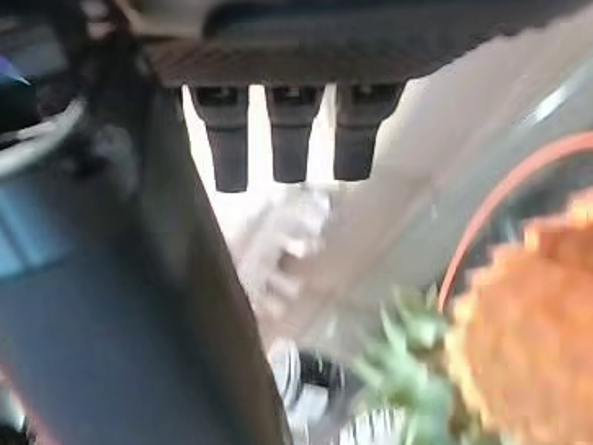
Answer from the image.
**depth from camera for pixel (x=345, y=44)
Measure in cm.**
6.4 cm

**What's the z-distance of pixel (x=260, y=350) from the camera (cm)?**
8.9 cm

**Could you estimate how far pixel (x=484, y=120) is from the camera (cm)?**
61.3 cm

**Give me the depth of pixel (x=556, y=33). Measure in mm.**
555 mm

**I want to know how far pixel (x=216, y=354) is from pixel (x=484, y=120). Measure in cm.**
60.3 cm

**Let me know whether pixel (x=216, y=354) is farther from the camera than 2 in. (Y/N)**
Y

